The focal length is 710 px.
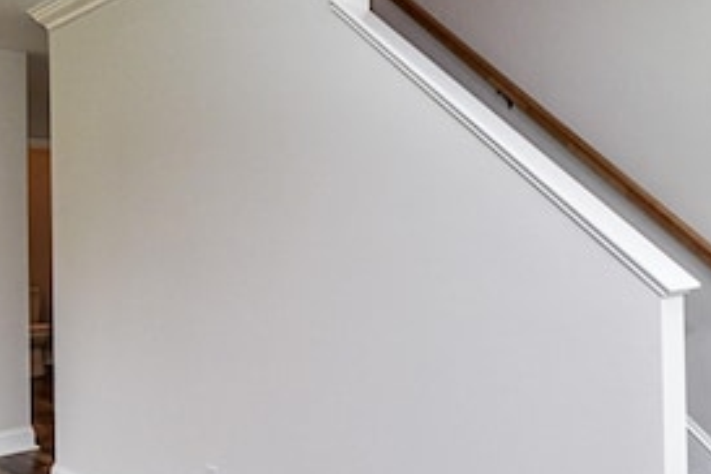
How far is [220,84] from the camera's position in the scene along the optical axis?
8.81ft

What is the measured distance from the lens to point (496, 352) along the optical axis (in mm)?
1721

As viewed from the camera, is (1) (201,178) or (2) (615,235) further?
(1) (201,178)

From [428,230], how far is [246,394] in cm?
102

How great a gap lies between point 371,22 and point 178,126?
3.48 ft

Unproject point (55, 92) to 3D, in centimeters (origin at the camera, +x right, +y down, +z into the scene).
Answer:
(-134, -68, 378)

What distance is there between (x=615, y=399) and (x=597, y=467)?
17 centimetres

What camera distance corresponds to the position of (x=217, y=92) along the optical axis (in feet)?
8.86

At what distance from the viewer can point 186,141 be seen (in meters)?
2.86

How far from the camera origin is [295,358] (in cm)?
233

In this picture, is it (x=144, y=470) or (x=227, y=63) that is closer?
(x=227, y=63)

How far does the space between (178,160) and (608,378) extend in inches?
76.6

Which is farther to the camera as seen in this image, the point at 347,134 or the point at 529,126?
the point at 529,126

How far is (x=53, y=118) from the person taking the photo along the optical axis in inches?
149

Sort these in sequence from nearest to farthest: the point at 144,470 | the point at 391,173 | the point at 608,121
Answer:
the point at 391,173
the point at 608,121
the point at 144,470

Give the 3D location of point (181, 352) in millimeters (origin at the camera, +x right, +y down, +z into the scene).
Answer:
(-614, 439, 2893)

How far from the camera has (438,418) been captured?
73.8 inches

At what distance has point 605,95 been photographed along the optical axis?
2588mm

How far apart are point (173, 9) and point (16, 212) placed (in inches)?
84.9

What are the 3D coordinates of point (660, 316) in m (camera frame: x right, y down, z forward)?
(0.63, 0.16, 1.36)

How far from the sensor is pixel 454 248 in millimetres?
1822

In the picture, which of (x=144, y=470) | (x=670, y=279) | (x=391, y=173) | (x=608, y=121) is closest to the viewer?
(x=670, y=279)

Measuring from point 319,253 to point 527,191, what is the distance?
81 cm
